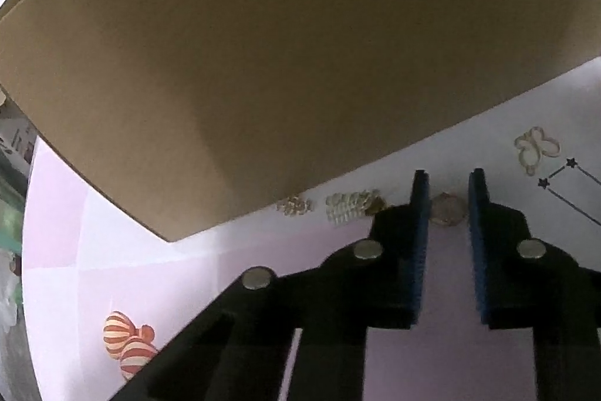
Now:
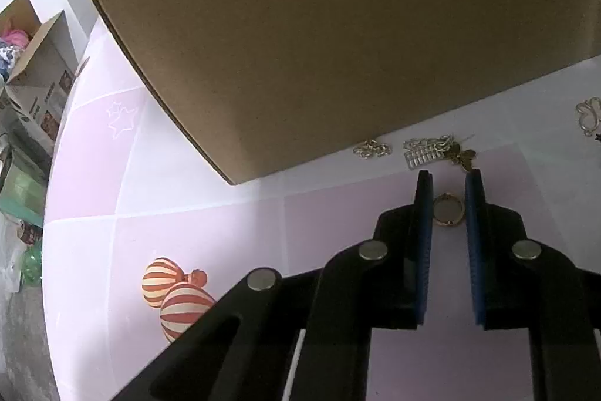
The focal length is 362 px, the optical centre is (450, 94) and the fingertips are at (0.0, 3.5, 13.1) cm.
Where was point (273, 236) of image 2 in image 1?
[207, 292]
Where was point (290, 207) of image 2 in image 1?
[222, 264]
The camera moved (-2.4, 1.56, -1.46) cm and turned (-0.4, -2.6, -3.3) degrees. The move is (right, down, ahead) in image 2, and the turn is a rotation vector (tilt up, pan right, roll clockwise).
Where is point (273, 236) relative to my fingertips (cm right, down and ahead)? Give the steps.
In image 1: (207, 292)
Lens distortion: too large to triangulate
Depth by eye ≈ 11.5 cm
Right of the camera ≈ -6.6 cm
Down from the camera ≈ 5.3 cm
Offset = (right, down, depth) - fingertips = (-6.6, 5.3, 11.5) - (0.0, 3.5, 13.1) = (-6.6, 1.8, -1.6) cm
Between the fingers? no
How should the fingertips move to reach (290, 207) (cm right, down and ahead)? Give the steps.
In image 1: (222, 264)
Lens distortion: too large to triangulate
Depth by eye ≈ 12.4 cm
Right of the camera ≈ -6.1 cm
Down from the camera ≈ 4.3 cm
Offset = (right, down, depth) - fingertips = (-6.1, 4.3, 12.4) - (0.0, 3.5, 13.1) = (-6.1, 0.8, -0.7) cm
Between the fingers? no
